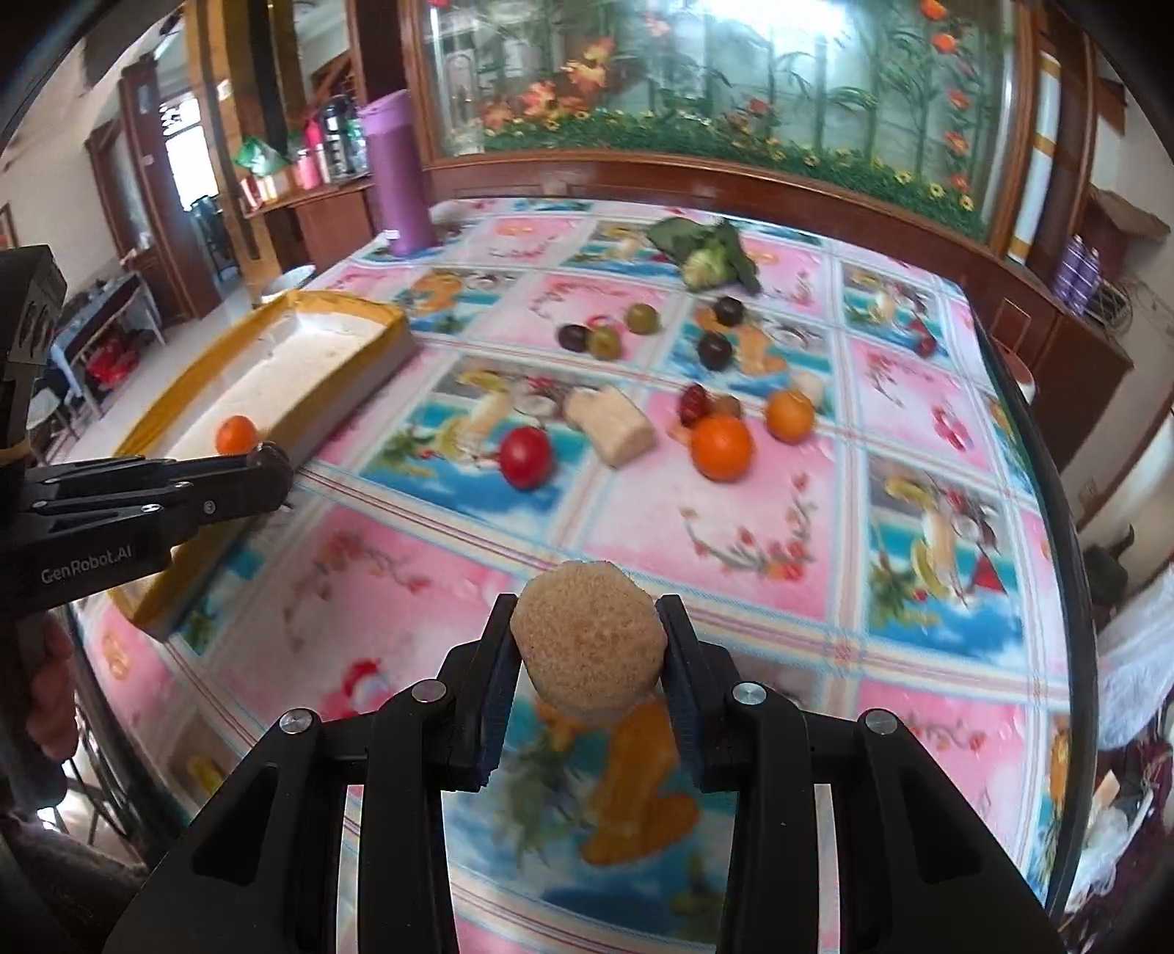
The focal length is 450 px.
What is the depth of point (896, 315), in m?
0.357
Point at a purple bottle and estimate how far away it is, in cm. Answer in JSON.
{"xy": [393, 157], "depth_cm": 38.7}
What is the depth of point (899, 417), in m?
0.265
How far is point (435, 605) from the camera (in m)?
0.195
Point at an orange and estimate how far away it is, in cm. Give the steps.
Location: (723, 445)
Edge pixels: (722, 414), (722, 481)
Span in pixels = 481 - 414 = 67 px
True span ≈ 3.5 cm
Depth = focal length × true span / span in pixels = 450 × 3.5 / 67 = 23.5 cm
